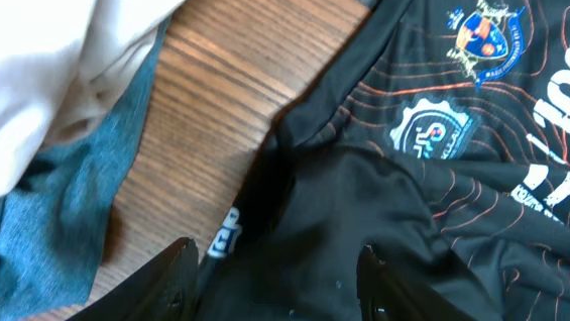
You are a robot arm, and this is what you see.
Compared with the spot now at the image centre, does the black garment at (422, 185) slip out of the picture later or earlier when the camera turns right? Later
If you read the photo like a line of English text, does the white garment at (61, 16) come before or after the middle? Before
